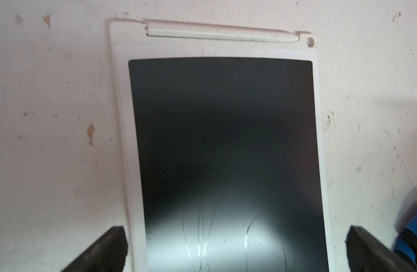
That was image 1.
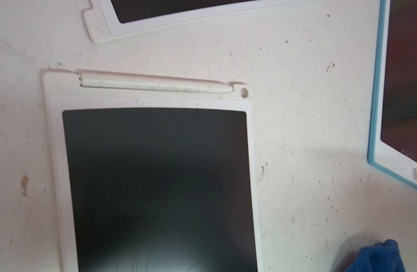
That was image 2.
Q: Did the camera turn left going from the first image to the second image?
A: no
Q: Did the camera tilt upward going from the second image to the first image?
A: no
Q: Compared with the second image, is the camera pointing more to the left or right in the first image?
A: left
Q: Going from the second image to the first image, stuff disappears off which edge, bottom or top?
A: top
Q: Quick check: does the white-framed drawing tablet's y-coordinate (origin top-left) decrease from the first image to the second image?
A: no
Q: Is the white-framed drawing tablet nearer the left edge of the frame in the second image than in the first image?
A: yes
